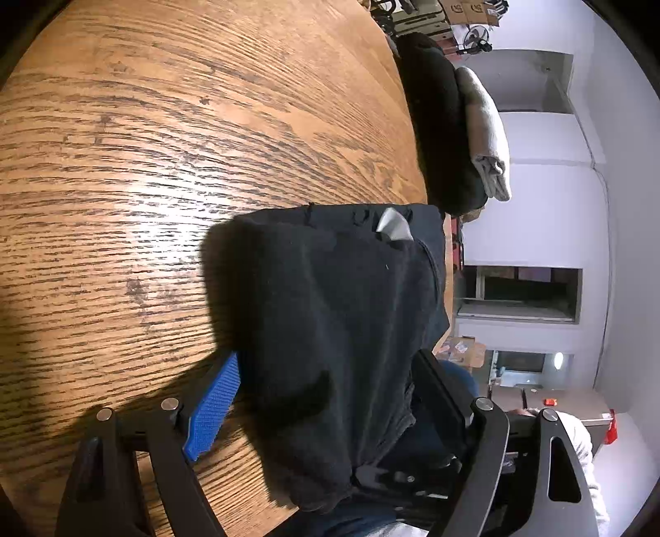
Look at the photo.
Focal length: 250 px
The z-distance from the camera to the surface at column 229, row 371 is 10.1 cm.
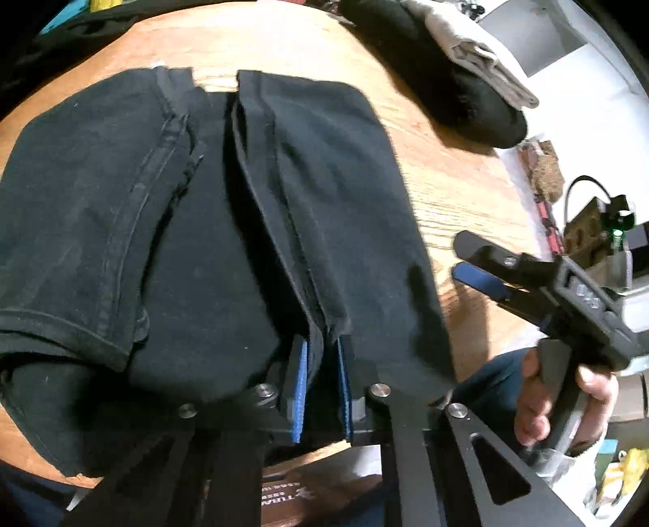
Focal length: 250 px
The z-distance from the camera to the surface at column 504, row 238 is 28.6 cm.
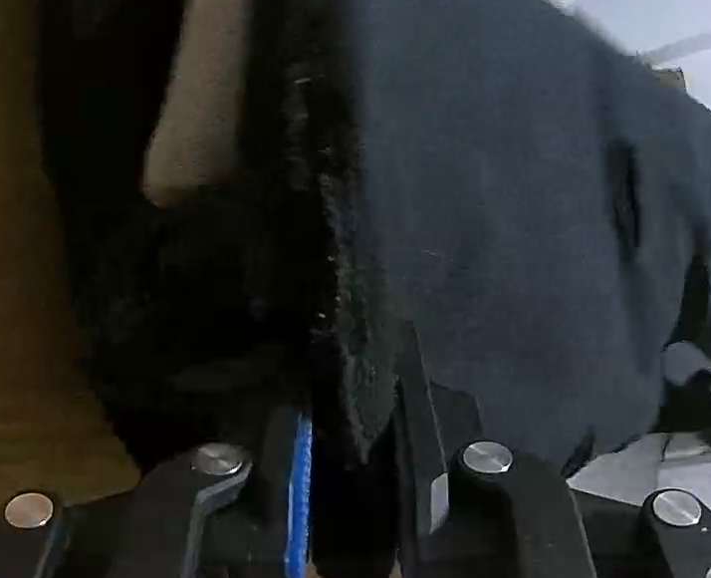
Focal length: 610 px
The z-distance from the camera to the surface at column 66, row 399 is 26.0 cm.
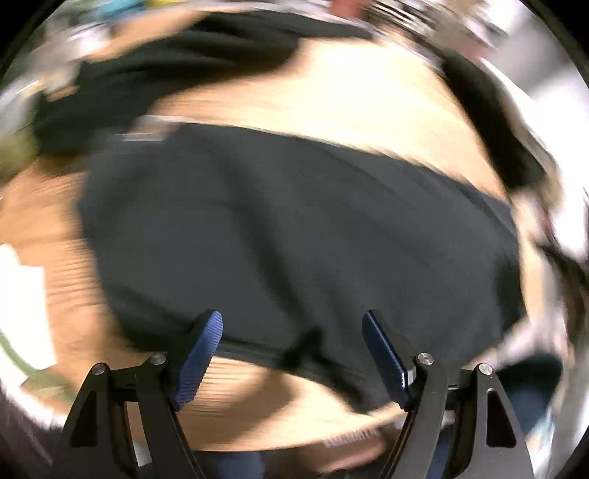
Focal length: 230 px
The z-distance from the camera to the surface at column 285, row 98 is 19.4 cm.
